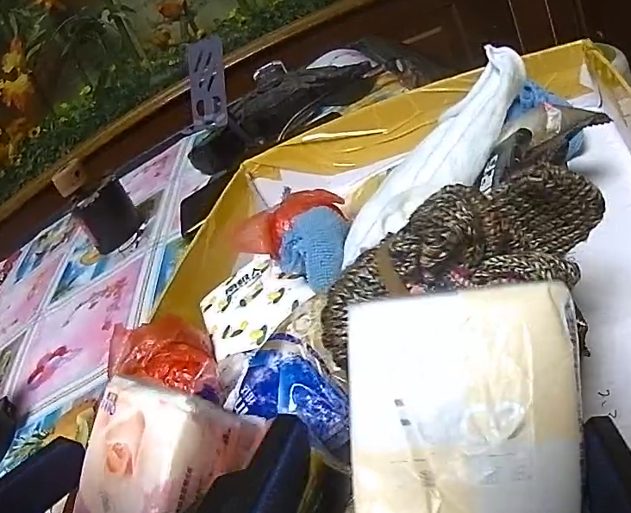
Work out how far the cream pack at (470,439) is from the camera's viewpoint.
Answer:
Depth: 96mm.
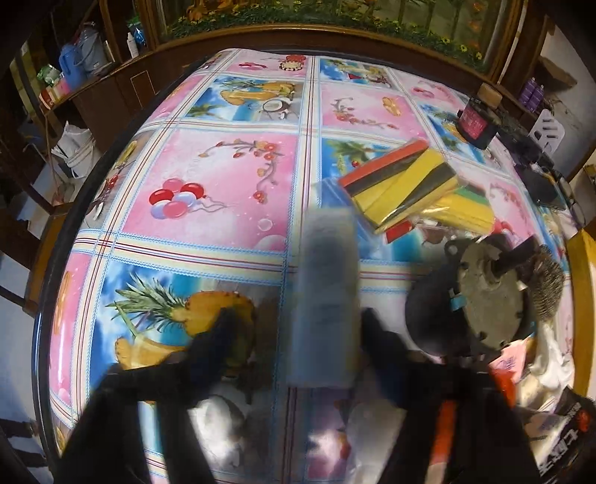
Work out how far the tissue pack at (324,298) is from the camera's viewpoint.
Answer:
Depth: 107mm.
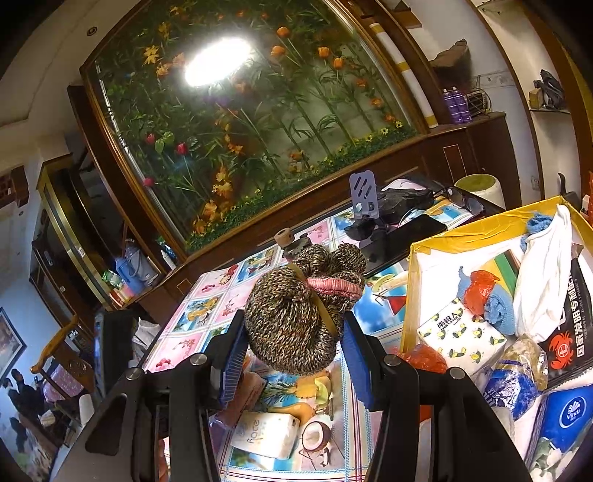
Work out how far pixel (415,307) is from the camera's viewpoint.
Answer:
Depth: 196mm.
